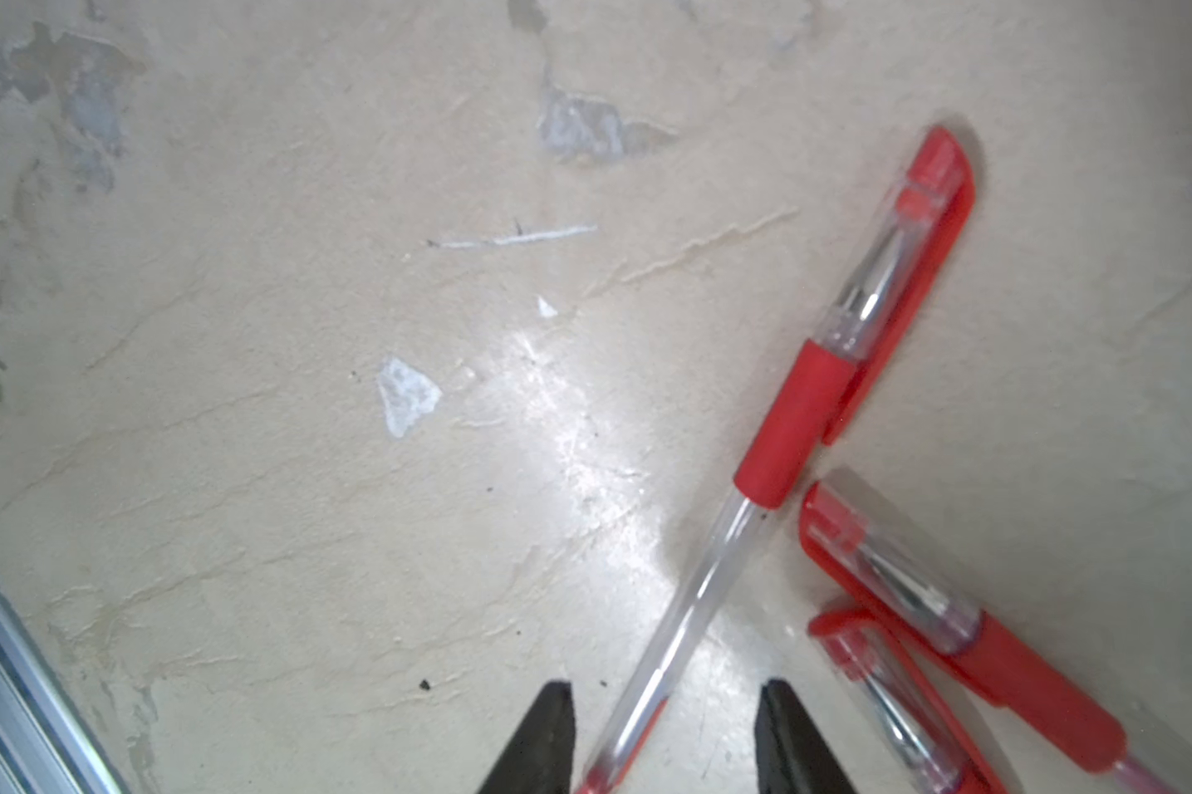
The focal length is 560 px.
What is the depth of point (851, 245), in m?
0.10
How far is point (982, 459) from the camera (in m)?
0.10
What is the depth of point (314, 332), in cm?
13.8
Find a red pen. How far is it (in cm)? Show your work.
Position in the image: (949, 776)
Opposite edges: (910, 780), (967, 741)
Apparent size = √((967 − 910)² + (780 − 741)²) = 69 px
Actual size ≈ 1.3 cm
Depth = focal length × actual size ÷ apparent size = 560 × 1.3 ÷ 69 = 10.6 cm
